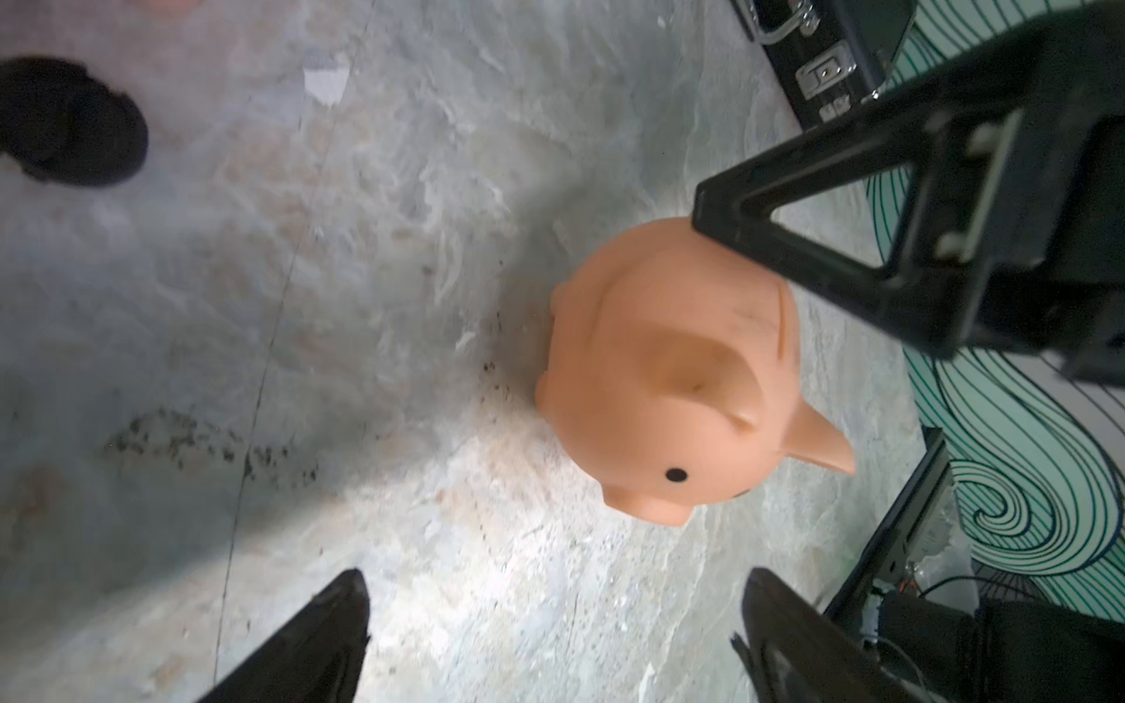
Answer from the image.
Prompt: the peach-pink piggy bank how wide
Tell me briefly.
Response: I'd put it at 96 mm.

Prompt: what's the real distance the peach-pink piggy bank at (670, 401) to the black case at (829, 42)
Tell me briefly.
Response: Approximately 389 mm.

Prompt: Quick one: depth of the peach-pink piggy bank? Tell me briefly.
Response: 128 mm or so.

